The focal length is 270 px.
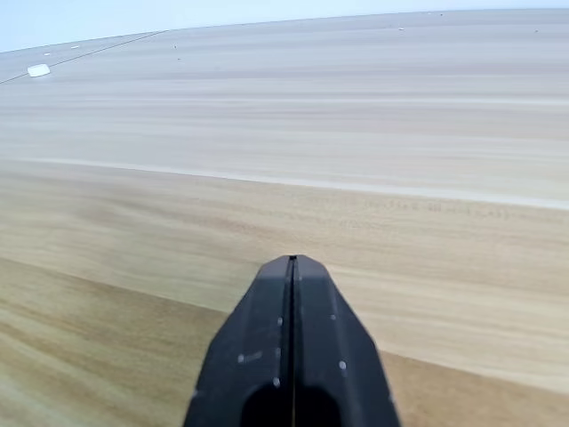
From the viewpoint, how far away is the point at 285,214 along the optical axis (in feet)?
0.442

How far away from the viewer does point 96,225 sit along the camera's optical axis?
5.69 inches

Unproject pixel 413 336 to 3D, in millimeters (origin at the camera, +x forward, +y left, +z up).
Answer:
(89, -41, -35)

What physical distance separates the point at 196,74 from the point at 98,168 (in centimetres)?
19.8

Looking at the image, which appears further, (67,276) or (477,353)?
(67,276)

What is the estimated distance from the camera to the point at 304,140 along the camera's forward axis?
0.614 feet

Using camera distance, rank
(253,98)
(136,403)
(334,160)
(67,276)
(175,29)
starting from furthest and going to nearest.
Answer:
(175,29) → (253,98) → (334,160) → (67,276) → (136,403)

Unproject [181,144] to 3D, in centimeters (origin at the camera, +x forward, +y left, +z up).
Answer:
(20.2, 8.0, 6.4)

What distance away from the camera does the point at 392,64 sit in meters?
0.275

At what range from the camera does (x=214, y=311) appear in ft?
0.334

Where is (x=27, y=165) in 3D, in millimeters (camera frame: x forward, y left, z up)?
(206, 202, 50)

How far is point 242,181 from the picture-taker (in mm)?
158

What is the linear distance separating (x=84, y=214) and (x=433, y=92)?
0.852ft

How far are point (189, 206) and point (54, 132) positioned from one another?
20.4cm

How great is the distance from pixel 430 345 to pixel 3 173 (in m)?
0.298

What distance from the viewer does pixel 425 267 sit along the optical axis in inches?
4.17

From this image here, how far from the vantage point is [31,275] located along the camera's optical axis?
0.125 metres

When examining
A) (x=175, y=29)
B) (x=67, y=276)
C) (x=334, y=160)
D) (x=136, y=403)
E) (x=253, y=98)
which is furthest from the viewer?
(x=175, y=29)

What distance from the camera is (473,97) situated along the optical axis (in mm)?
203

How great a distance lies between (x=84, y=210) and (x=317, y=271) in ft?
0.487

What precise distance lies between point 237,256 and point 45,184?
6.28 inches

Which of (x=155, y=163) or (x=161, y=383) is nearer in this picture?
(x=161, y=383)

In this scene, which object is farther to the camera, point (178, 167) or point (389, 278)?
point (178, 167)
